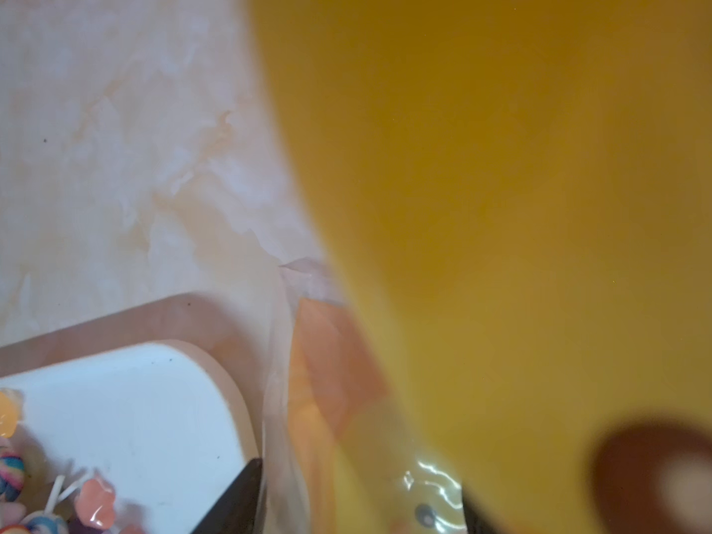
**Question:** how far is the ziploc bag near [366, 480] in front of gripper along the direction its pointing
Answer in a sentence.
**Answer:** Along where the gripper points, the separation between its tips and the ziploc bag near [366, 480] is 0.008 meters.

